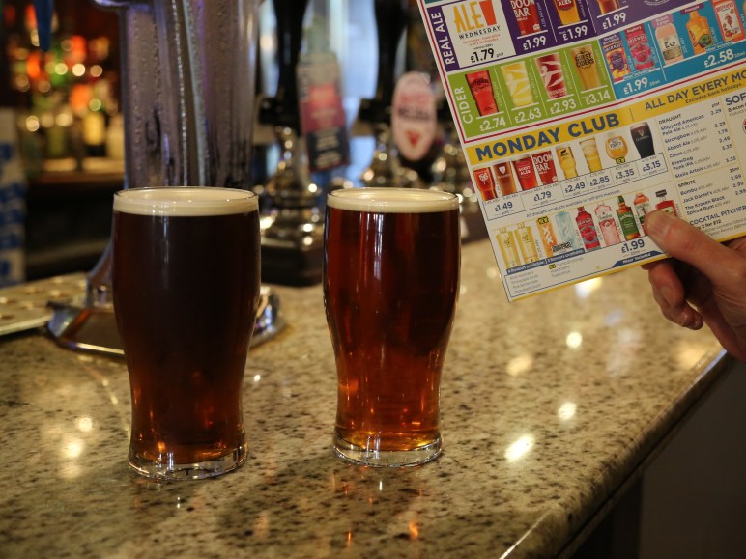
Which one is closer to the lens, the tap handle at (389, 25) or the surface at (654, 209), in this image?
the surface at (654, 209)
Are the camera and the pint glass of beer at (185, 323) separated by more than 20 inches?
yep
Say whether the surface at (210, 321) is located less than 70 inches from the camera that shot this.
yep
what depth is the surface at (399, 264) at
Round it.
30 inches
